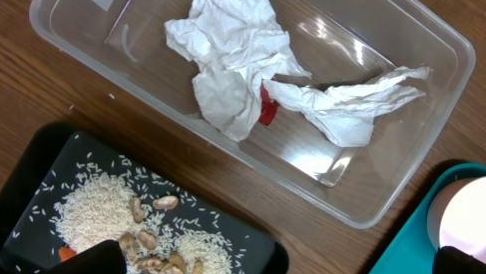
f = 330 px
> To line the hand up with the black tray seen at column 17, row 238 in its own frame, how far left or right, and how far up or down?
26.9 centimetres left, then 15.9 centimetres down
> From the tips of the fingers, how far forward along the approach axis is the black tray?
18.1 centimetres
